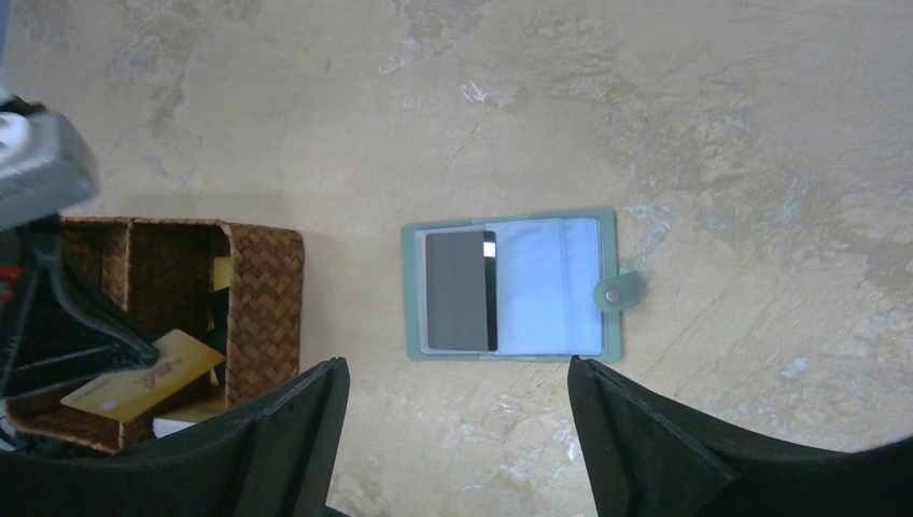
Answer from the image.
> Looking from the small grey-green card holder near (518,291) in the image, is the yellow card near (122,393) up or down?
Down
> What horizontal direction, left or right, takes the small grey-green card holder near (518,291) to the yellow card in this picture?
Left
